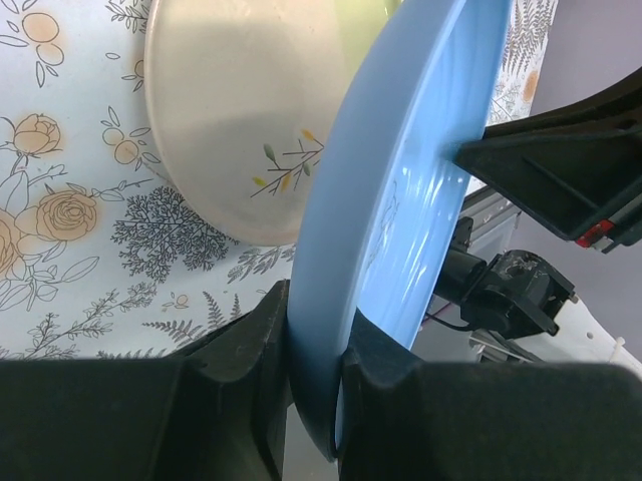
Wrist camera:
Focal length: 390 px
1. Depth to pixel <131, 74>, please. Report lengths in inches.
7.5 in
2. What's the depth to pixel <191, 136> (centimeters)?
22.1 cm
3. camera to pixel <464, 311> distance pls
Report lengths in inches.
17.1 in
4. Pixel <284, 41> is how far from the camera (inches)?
9.4 in
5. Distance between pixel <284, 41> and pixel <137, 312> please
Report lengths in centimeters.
18.8 cm
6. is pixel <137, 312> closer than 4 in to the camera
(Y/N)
N
